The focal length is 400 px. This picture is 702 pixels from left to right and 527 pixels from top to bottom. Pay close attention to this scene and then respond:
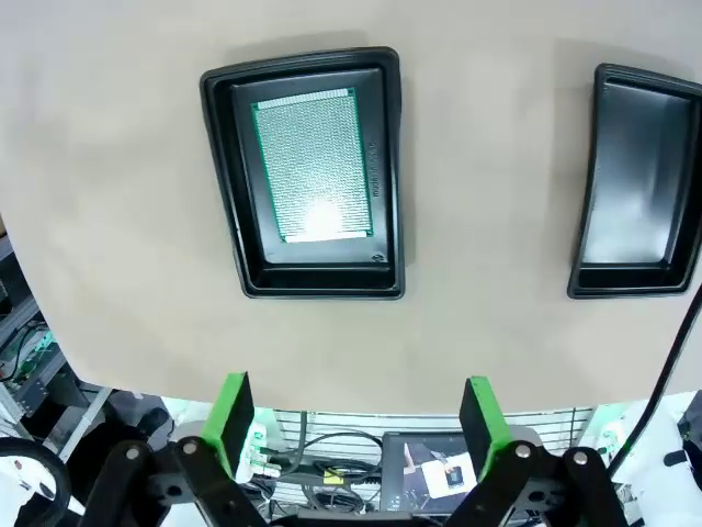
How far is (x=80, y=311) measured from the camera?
416 mm

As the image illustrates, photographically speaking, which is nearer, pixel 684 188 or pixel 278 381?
pixel 684 188

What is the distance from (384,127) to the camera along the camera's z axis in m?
0.272

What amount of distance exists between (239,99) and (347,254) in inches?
6.10

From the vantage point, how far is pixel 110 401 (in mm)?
2035

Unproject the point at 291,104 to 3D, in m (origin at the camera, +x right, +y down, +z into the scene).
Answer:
(-0.045, -0.125, 0.271)

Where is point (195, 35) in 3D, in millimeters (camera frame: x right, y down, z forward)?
(-121, -185, 248)

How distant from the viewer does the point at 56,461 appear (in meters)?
0.327

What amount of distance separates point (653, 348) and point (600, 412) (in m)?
0.296

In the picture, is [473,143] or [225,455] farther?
[473,143]

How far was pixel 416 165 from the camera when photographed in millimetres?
287

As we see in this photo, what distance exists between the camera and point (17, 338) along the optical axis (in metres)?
1.287

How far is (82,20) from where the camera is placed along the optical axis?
238 mm

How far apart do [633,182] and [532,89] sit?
4.73 inches

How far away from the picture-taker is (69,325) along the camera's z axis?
1.423 feet

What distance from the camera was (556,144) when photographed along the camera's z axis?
0.262 m

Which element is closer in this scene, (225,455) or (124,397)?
(225,455)

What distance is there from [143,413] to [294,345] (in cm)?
226.3

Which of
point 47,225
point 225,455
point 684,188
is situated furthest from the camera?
point 47,225

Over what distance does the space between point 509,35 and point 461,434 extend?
0.622 metres

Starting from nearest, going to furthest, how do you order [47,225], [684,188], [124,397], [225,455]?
[225,455] → [684,188] → [47,225] → [124,397]

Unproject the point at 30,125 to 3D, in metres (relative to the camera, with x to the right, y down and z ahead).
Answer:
(-0.342, -0.157, 0.293)

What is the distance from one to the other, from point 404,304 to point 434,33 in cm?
22.9
